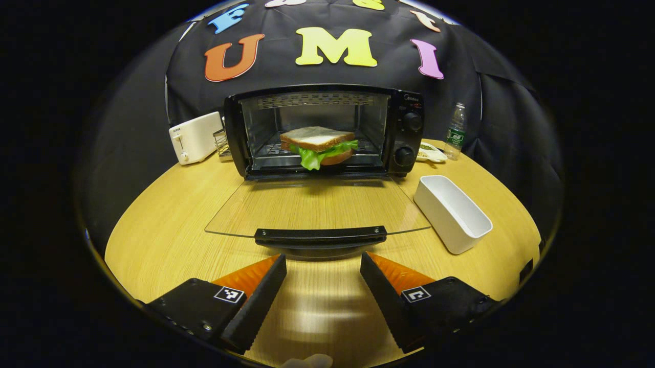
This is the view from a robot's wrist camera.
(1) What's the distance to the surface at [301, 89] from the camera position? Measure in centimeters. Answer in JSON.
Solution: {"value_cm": 18.8}
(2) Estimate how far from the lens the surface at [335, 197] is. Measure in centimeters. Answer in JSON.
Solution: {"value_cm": 25.9}
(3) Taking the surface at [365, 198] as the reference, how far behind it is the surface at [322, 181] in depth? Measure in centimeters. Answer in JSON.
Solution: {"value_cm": 4.5}
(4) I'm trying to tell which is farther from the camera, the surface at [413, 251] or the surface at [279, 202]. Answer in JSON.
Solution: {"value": "surface at [279, 202]"}
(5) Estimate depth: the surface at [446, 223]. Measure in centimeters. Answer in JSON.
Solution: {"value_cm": 15.7}
